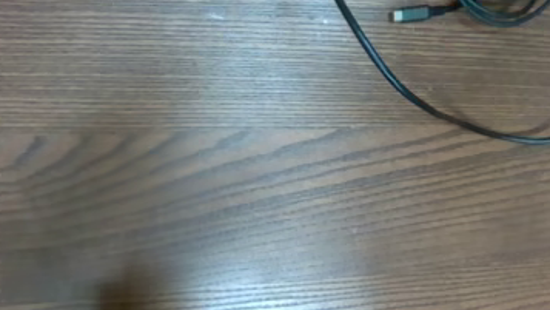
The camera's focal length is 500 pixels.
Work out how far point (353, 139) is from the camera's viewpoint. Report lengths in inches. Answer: 15.3 inches
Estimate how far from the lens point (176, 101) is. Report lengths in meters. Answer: 0.363 meters
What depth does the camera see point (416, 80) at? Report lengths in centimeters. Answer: 38.9 centimeters
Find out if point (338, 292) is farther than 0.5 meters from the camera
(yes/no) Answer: no
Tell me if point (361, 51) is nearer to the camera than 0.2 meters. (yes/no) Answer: no
